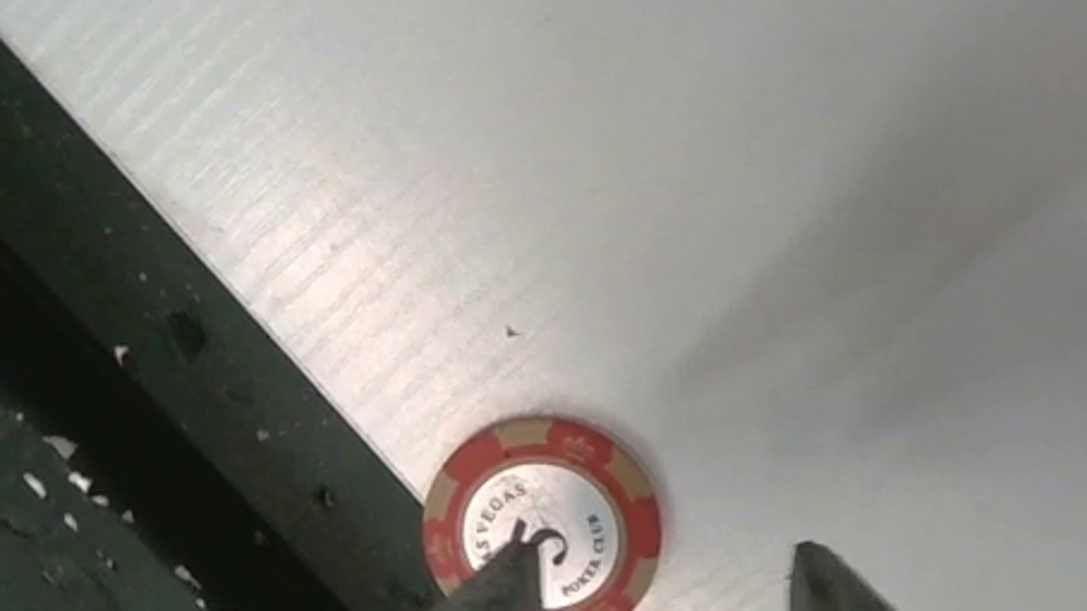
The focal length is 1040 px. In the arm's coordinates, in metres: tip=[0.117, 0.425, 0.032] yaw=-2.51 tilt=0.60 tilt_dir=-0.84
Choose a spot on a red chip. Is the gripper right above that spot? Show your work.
Red chip: at (544, 480)
Where the gripper would land: (675, 503)
Gap right in the picture ≈ -0.022 m
Gap up in the picture ≈ 0.004 m
Picture right, in the arm's axes = (cos(yaw), sin(yaw)) = (cos(-2.51), sin(-2.51)) = (-0.807, -0.590)
Picture up, in the arm's axes = (-sin(yaw), cos(yaw)) = (0.590, -0.807)
Move = gap right × picture right + gap up × picture up = -0.022 × (-0.807, -0.590) + 0.004 × (0.590, -0.807) = (0.020, 0.010) m
New position = tip + move = (0.117, 0.425) + (0.020, 0.010) = (0.137, 0.435) m
Distance to move = √(0.020² + 0.010²) = 0.022 m
Lined up (within 0.02 m)? 0.022 ≥ 0.02, so no
